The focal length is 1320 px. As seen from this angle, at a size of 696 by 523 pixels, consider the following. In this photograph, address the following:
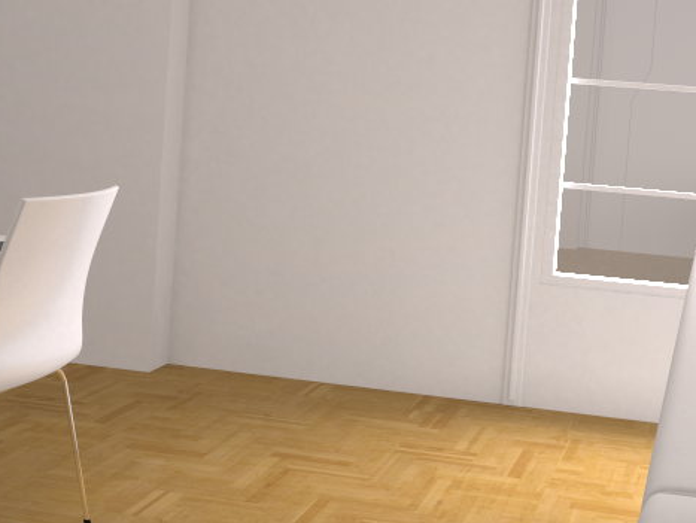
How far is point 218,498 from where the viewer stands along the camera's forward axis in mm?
3971

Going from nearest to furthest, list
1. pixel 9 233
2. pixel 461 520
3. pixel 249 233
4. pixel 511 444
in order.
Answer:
pixel 9 233, pixel 461 520, pixel 511 444, pixel 249 233

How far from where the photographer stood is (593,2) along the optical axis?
5031mm

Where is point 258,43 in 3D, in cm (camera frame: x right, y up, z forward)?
(-36, 89, 538)

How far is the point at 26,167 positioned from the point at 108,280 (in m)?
0.58

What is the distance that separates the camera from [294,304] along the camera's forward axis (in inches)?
215

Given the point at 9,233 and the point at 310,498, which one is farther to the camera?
the point at 310,498

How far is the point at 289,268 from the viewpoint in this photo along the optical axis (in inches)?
215

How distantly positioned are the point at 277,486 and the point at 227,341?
5.02ft

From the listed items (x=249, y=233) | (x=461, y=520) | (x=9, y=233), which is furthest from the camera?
(x=249, y=233)

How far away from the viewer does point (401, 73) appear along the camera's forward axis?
5231mm

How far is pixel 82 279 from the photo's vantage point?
3.53 m

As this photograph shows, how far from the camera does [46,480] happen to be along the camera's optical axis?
406 centimetres

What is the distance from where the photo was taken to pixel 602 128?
5.08m

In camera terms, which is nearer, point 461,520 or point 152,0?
point 461,520

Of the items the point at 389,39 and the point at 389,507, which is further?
the point at 389,39

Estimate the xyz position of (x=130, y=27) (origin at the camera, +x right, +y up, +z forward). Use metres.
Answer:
(-0.87, 0.94, 5.34)

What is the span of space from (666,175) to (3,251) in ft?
9.22

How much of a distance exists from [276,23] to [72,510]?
230cm

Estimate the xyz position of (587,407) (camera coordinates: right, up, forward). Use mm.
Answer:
(941, -571, 5181)

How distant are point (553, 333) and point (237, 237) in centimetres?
135

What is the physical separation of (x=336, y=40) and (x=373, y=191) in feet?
2.05

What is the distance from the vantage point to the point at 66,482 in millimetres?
4055
